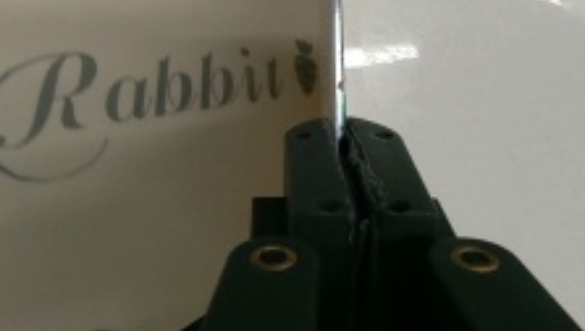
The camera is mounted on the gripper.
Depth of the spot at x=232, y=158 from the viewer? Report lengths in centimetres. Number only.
16.2

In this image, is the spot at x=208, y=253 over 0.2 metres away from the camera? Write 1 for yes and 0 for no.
0

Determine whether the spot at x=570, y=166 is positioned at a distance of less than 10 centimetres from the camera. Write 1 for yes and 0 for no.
0

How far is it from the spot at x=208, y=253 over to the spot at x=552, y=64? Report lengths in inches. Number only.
4.8

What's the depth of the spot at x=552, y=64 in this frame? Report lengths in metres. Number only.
0.179

